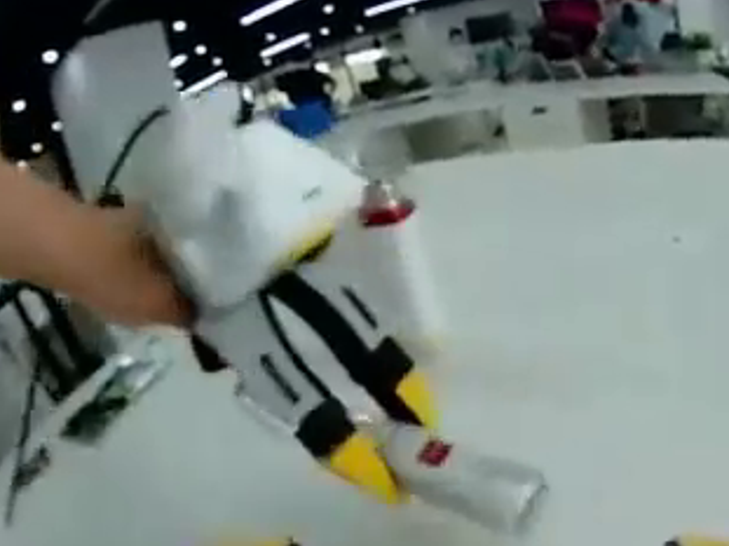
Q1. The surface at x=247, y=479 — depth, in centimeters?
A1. Approx. 33.9 cm.

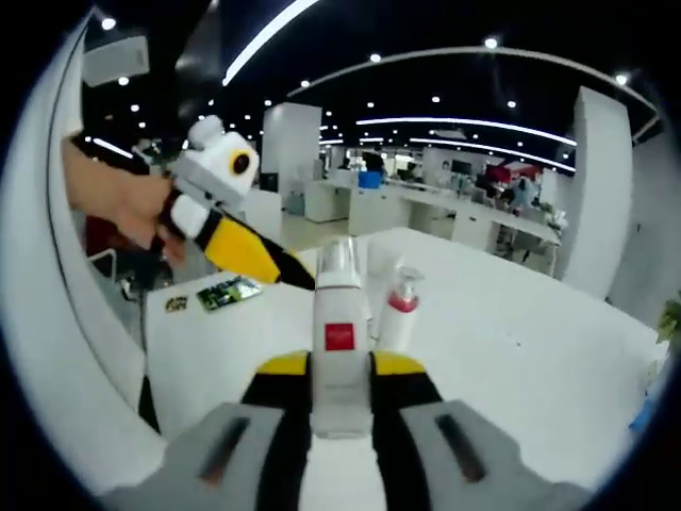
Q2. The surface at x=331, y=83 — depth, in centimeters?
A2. Approx. 334.9 cm.

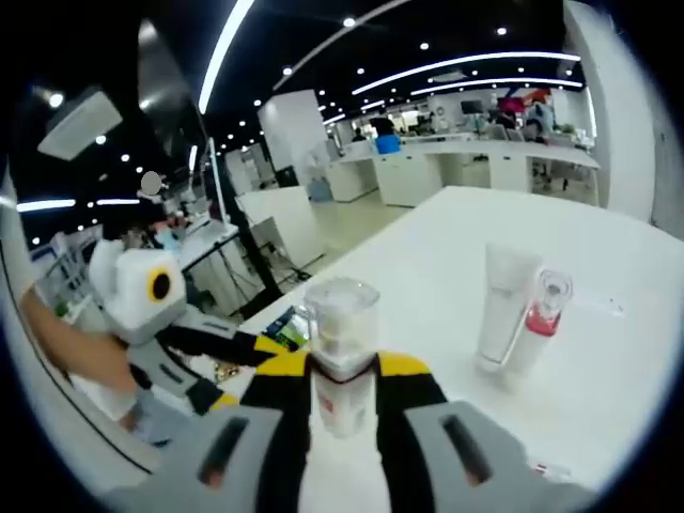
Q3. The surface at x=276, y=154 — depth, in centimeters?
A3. Approx. 427.0 cm.

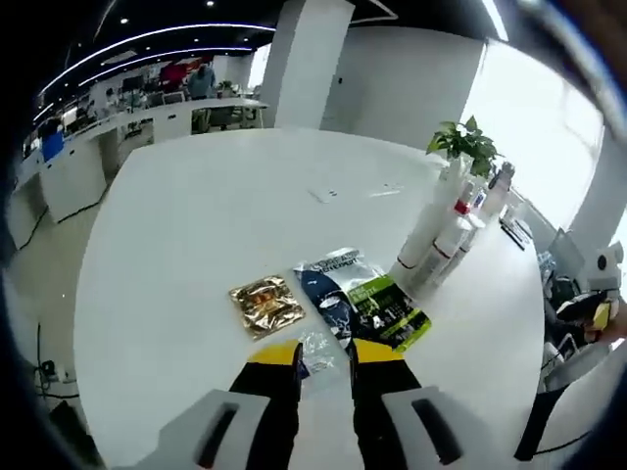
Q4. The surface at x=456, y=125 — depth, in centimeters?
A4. Approx. 82.6 cm.

